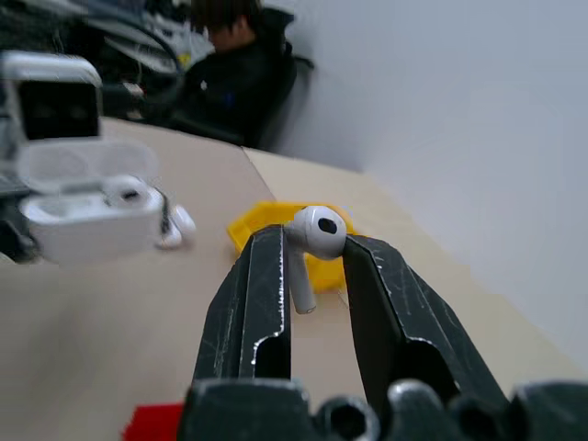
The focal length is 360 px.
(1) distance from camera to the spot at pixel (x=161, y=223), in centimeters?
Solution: 16.6 cm
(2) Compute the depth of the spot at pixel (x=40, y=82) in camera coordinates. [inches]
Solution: 7.6 in
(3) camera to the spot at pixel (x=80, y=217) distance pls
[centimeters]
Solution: 14.3 cm
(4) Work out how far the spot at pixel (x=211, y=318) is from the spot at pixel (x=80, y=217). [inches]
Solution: 4.3 in
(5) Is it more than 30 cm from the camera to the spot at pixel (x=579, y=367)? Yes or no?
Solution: Yes
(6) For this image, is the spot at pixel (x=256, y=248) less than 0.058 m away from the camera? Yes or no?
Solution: No
